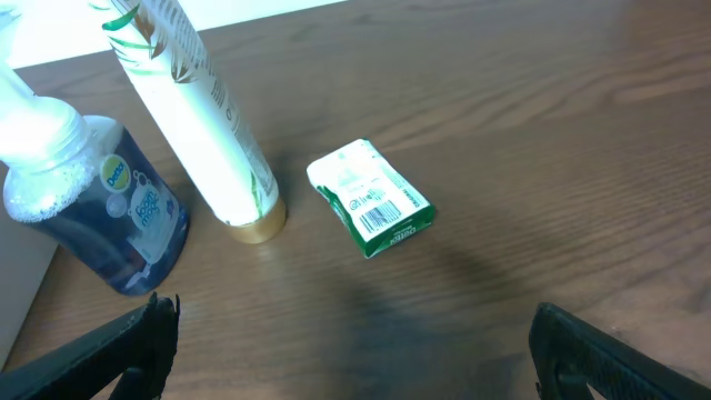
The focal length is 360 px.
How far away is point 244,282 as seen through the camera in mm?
248

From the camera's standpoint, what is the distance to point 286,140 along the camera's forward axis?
0.343 m

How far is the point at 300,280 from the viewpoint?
0.243 metres

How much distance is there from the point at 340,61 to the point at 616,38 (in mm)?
301

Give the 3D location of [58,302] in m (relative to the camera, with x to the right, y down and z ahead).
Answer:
(-0.213, 0.076, 0.259)

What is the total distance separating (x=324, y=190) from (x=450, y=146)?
0.396 feet

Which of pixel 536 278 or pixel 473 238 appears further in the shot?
pixel 473 238

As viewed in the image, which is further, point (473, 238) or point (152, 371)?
point (473, 238)

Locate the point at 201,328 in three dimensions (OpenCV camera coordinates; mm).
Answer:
(-97, 83, 230)

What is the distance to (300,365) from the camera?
20.7 centimetres

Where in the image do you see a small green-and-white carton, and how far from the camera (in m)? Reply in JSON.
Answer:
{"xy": [370, 199], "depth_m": 0.243}

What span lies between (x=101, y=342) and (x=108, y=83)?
1.689ft

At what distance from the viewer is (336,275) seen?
0.795 ft

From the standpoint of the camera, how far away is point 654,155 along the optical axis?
27.3 centimetres

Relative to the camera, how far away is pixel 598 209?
24.8cm

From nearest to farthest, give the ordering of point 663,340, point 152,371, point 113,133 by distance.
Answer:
point 152,371
point 663,340
point 113,133

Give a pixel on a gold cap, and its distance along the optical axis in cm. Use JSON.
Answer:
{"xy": [260, 226], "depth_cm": 25.5}

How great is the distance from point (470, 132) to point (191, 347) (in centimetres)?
27.0

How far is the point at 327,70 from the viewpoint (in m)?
0.418
